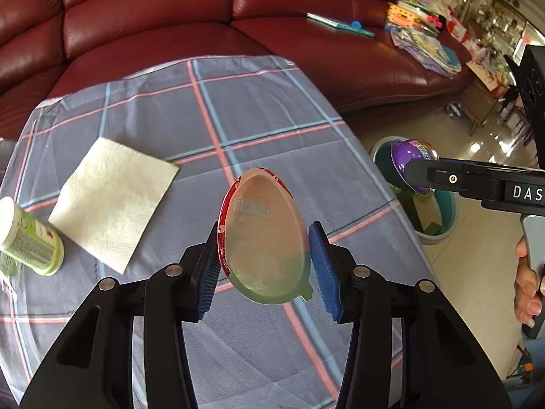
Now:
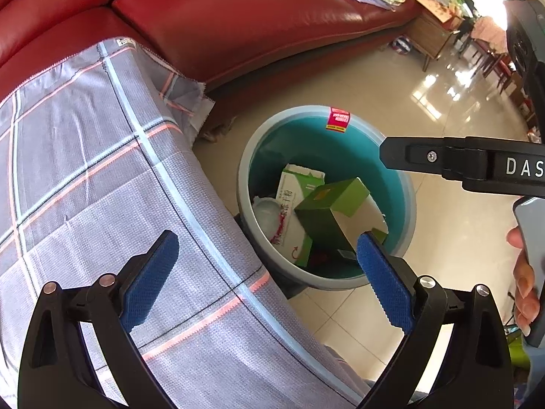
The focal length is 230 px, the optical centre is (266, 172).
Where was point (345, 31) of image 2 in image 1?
[414, 93]
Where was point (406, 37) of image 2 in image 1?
[458, 103]
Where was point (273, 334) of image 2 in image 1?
[405, 230]
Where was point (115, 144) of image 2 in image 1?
[315, 122]
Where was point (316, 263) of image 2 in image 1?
hidden
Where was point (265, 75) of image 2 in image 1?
[355, 117]
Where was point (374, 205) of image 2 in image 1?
[436, 205]
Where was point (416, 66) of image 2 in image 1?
[464, 131]
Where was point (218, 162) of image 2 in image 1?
hidden
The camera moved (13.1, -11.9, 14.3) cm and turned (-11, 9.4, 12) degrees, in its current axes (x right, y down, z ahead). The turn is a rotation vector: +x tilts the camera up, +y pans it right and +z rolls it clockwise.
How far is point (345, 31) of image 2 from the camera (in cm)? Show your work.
Match in image 1: (414, 93)
Lens distortion: too large to triangulate
Estimated depth ≈ 63.3 cm
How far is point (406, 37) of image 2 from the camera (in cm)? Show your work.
Match in image 1: (458, 103)
Lens distortion: too large to triangulate
Estimated depth ≈ 130.6 cm
